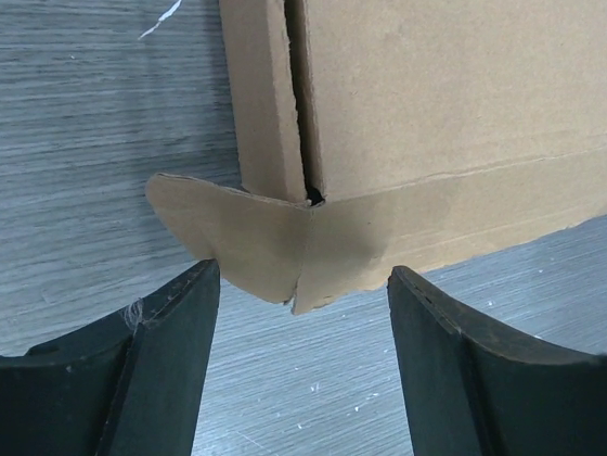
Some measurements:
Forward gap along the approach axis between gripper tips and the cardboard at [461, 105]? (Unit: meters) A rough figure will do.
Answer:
Still 0.04 m.
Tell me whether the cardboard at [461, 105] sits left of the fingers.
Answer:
Nope
